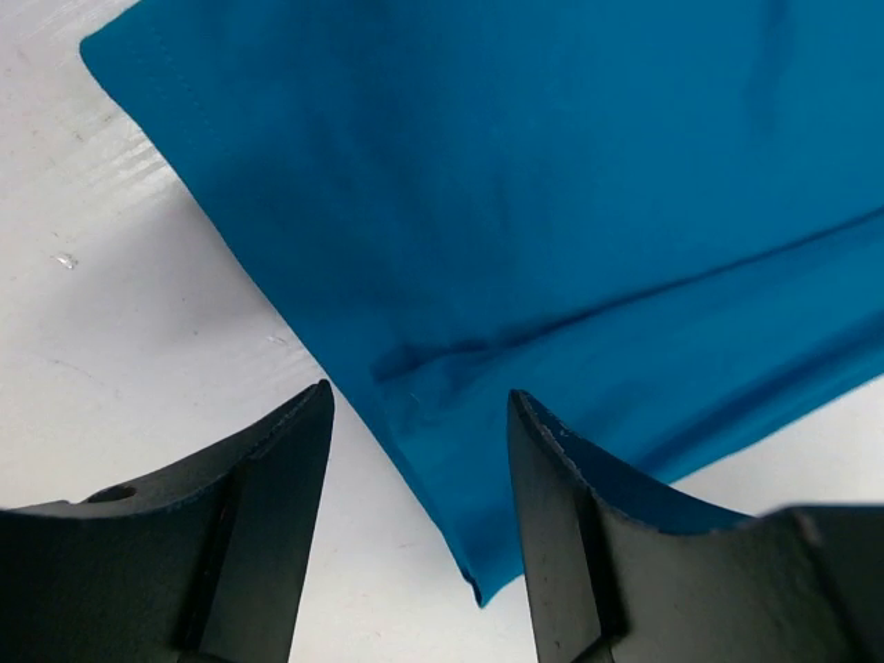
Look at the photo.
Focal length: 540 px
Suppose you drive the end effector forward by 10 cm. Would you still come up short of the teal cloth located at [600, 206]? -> No
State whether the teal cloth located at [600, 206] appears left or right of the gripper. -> Right
